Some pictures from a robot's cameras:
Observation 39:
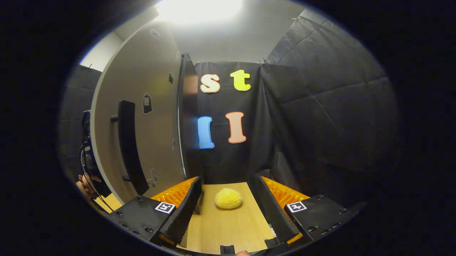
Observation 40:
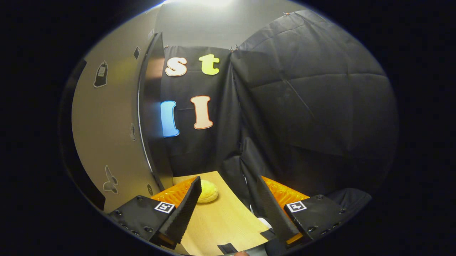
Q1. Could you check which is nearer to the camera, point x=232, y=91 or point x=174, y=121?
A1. Point x=174, y=121

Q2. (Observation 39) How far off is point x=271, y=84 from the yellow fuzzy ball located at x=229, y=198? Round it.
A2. 37 inches

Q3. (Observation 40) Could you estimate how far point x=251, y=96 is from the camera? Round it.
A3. 28 inches

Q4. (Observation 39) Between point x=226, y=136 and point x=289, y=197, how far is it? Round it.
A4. 33 inches

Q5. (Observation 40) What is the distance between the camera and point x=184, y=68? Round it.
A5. 29 inches

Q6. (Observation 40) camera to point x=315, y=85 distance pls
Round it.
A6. 13 inches

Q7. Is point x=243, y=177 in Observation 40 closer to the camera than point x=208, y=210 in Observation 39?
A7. No

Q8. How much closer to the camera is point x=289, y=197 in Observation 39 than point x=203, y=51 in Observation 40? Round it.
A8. 27 inches

